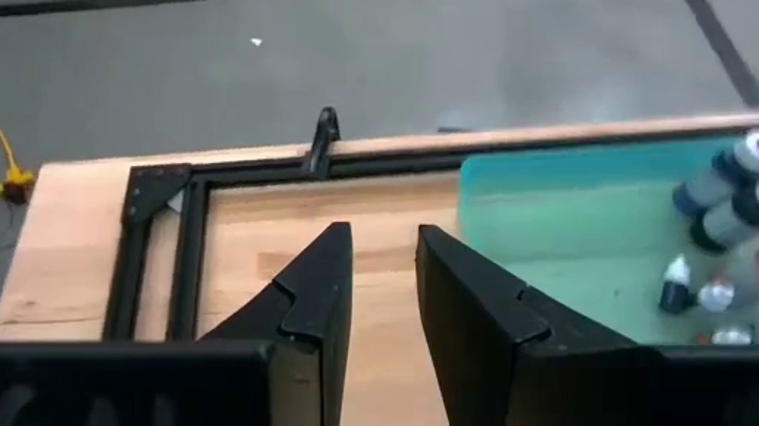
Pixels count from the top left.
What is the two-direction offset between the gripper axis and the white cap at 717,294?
27.5 cm right / 16.2 cm down
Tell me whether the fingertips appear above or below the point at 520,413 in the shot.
above
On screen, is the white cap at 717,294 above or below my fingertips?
below
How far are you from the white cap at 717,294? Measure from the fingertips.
38.3 cm
